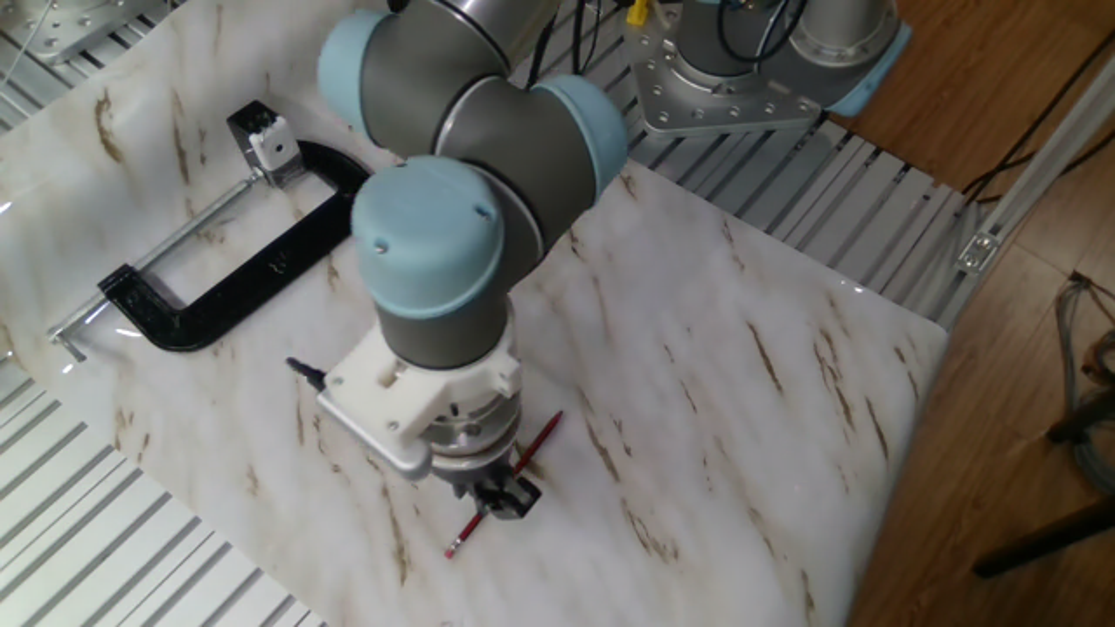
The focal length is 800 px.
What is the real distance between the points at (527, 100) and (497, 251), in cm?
11.1
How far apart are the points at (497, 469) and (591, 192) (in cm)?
23.6
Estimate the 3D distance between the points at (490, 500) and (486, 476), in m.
0.084
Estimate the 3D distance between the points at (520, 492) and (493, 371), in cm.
17.3
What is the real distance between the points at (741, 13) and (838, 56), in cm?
13.0
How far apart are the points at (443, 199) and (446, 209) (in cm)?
0.7
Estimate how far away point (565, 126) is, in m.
0.457
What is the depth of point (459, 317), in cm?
42.0
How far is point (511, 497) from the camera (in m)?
0.634
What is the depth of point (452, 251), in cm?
38.3
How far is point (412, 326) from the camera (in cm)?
42.2
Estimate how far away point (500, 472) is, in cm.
61.0
